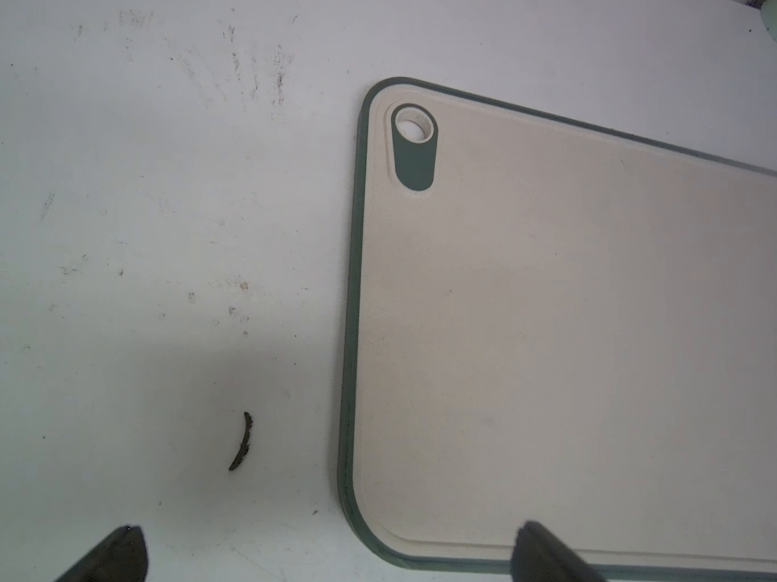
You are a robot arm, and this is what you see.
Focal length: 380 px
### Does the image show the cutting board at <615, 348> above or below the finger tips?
Above

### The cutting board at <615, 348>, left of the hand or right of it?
Right

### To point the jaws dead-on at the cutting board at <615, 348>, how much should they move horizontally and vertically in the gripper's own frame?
18 cm right and 3 cm down

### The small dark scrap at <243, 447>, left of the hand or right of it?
Left

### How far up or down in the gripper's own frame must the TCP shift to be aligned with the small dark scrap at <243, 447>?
4 cm down

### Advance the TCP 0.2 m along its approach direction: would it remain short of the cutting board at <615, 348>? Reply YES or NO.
NO

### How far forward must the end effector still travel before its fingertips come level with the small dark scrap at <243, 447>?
7 cm

